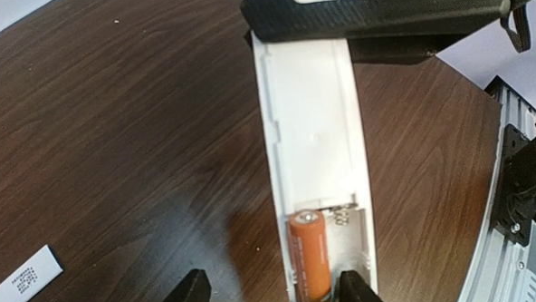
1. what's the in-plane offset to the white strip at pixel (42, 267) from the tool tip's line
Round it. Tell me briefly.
Needs 19 cm left and 10 cm down to point at the white strip at pixel (42, 267).
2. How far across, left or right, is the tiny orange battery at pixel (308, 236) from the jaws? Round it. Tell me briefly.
Close to 1 cm right.
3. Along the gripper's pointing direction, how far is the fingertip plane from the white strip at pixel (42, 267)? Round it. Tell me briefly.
Around 6 cm to go.
